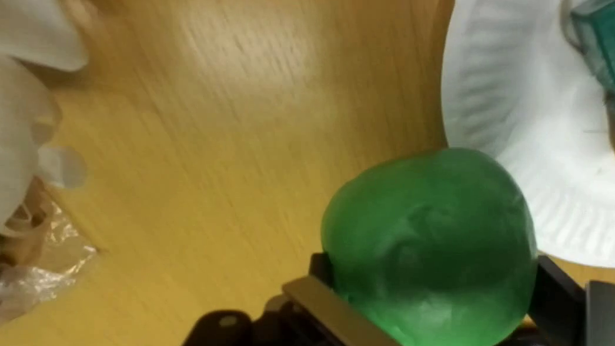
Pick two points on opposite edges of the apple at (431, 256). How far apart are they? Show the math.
Real size ~ 6.9 cm
Edge pixels: (333, 283), (533, 230)
Size in the image = sqrt((533 - 333)**2 + (283 - 230)**2) = 207 px
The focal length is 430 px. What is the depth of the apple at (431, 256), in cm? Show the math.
Distance = focal length * real size / size in the image = 430 * 6.9 / 207 = 14.3 cm
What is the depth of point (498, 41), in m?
0.184
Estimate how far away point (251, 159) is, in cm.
23.2
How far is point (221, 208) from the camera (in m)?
0.253
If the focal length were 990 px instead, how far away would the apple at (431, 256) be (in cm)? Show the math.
Distance = focal length * real size / size in the image = 990 * 6.9 / 207 = 33.0 cm
